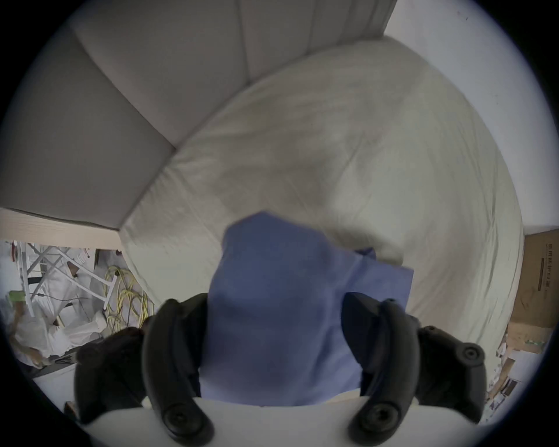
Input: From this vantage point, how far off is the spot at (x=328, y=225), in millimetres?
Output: 177 mm
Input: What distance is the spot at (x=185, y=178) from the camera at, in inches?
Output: 7.0 in
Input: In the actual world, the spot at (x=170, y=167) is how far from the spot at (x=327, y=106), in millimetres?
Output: 231 mm
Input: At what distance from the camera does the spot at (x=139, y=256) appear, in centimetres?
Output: 17.0 cm
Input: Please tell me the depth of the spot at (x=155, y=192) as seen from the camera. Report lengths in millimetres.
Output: 178 mm
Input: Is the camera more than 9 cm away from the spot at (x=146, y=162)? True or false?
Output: true
